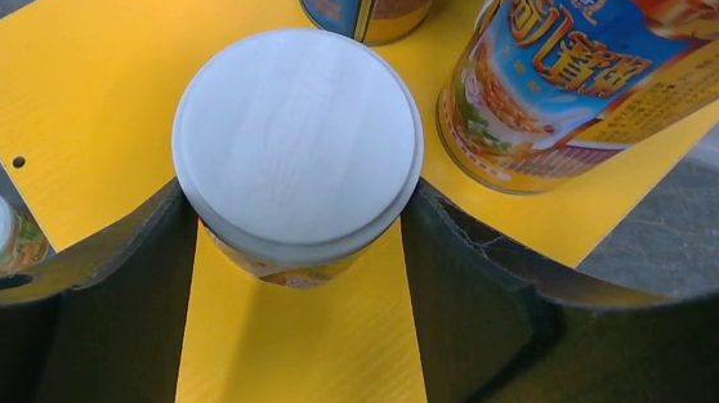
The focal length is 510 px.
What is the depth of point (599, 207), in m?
0.199
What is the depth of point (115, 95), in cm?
21.2
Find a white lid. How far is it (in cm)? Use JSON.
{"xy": [299, 139], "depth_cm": 12.4}
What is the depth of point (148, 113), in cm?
21.0
